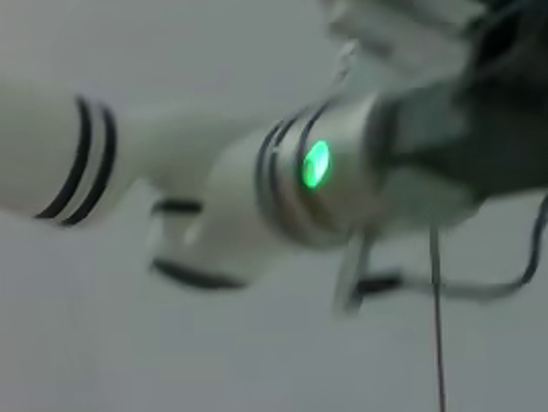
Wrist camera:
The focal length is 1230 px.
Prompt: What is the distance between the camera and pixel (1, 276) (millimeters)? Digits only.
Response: 816

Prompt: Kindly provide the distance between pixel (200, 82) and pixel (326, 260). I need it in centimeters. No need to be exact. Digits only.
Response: 14

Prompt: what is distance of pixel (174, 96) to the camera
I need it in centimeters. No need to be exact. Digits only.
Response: 80

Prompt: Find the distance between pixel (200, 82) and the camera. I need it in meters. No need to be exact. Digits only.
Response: 0.80

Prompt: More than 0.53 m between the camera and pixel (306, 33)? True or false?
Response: true

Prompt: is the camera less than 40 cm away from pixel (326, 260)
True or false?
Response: false

